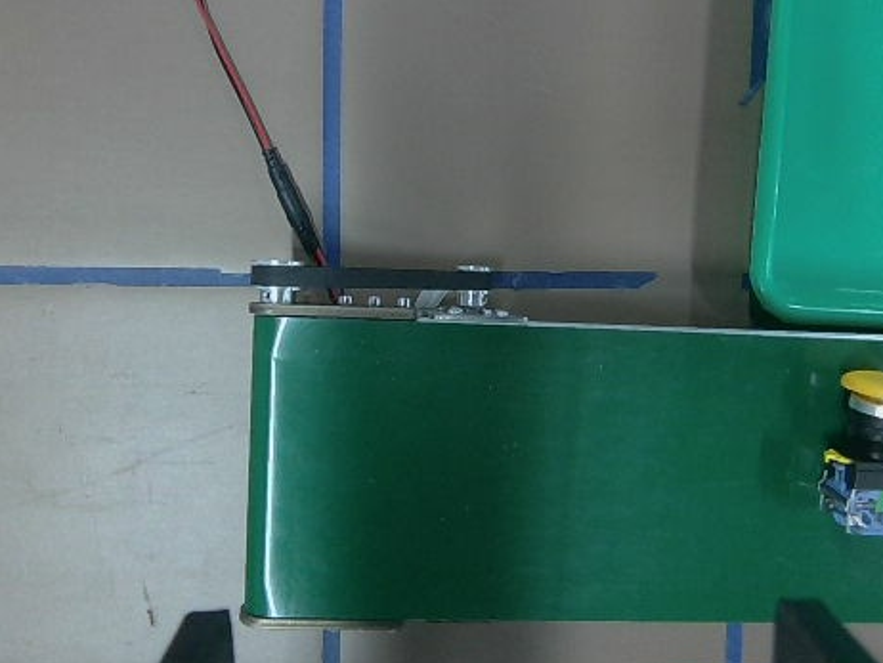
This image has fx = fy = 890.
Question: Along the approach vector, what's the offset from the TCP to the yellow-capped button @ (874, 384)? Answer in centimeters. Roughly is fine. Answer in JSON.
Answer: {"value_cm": 28}

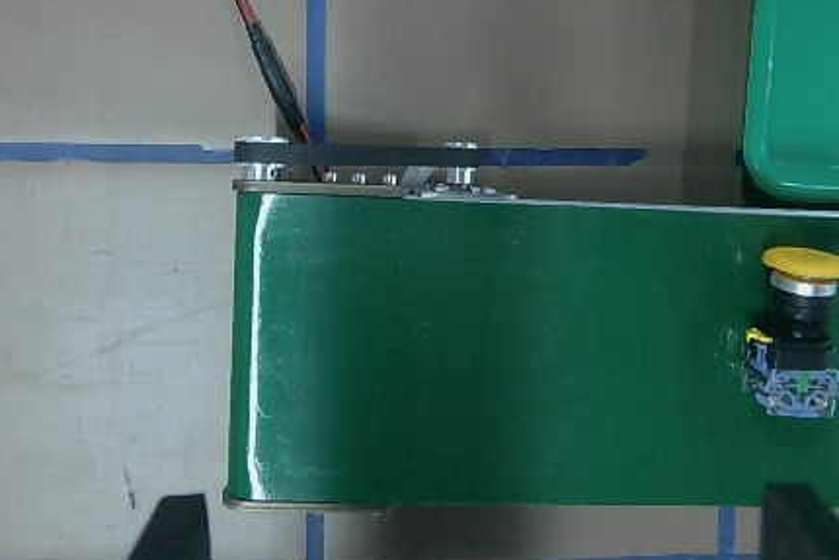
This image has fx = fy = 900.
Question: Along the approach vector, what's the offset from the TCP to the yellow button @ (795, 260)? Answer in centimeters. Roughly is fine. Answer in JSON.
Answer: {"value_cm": 28}

